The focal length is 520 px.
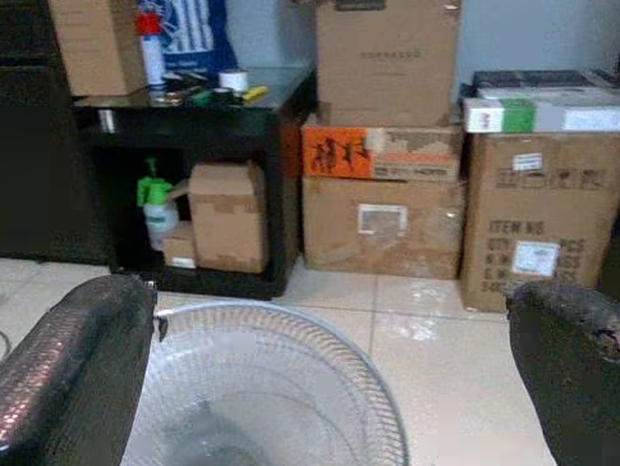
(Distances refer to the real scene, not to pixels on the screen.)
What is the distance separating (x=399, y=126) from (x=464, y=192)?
0.21 m

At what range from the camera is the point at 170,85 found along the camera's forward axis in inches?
47.80

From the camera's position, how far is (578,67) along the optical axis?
1274mm

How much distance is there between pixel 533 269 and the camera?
1087 mm

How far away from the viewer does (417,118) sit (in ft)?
3.86

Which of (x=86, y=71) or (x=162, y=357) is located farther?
(x=86, y=71)

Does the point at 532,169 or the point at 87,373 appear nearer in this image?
the point at 87,373

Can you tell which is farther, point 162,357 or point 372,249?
point 372,249

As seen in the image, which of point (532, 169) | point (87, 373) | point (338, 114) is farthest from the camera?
point (338, 114)

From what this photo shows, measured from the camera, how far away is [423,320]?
1.16 metres

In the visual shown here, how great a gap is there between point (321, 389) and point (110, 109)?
2.830ft

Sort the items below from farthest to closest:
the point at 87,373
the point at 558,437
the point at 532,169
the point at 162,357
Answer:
1. the point at 532,169
2. the point at 162,357
3. the point at 558,437
4. the point at 87,373

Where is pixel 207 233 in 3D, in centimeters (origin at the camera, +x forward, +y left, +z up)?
(120.6, 23.9, -0.2)

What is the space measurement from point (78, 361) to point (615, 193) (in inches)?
43.57

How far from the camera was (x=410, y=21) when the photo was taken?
1096mm

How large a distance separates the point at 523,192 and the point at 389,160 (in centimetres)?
30.2

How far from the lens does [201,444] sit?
483mm

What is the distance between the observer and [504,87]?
3.733 feet

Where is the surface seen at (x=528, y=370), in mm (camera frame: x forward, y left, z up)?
(96, -40, -25)

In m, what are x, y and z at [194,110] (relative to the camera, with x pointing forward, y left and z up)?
(1.080, 0.240, 0.254)

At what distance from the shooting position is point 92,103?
44.89 inches

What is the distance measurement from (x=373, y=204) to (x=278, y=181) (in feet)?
0.90

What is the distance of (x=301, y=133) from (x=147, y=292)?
1153 millimetres
